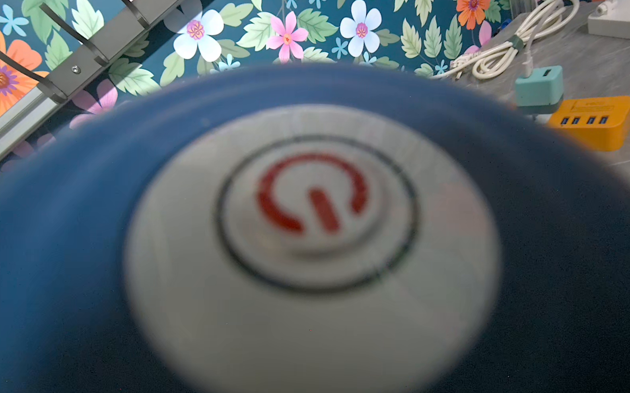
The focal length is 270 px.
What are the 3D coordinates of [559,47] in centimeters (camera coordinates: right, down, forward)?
(39.9, -22.9, 42.9)

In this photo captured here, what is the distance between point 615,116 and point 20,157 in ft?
2.48

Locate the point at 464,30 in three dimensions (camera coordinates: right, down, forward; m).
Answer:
(0.329, -0.342, 0.581)

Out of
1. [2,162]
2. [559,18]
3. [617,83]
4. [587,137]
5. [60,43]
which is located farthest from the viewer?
[559,18]

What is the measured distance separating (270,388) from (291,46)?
0.50m

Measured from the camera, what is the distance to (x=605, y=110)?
28.0 centimetres

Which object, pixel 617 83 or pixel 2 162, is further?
pixel 2 162

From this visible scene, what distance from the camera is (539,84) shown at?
1.019 feet

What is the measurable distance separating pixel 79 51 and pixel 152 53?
8.7 centimetres

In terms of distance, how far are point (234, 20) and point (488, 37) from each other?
1.843 feet

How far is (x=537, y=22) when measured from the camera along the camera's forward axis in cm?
46.1

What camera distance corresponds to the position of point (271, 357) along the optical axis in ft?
0.26

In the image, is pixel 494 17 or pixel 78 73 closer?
pixel 78 73

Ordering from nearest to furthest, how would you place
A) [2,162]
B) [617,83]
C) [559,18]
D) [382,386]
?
[382,386] → [617,83] → [2,162] → [559,18]

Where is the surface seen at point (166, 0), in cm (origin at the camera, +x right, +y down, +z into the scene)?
(-20.3, -25.1, 36.7)

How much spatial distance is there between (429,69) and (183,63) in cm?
48.9

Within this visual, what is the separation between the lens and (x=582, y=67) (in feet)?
1.23

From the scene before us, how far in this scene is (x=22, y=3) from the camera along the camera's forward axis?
341mm

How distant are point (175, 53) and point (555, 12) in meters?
0.64

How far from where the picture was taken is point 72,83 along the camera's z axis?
0.36 metres

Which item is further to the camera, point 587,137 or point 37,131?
point 37,131

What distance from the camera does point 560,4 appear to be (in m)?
0.45

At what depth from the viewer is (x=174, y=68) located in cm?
42.2
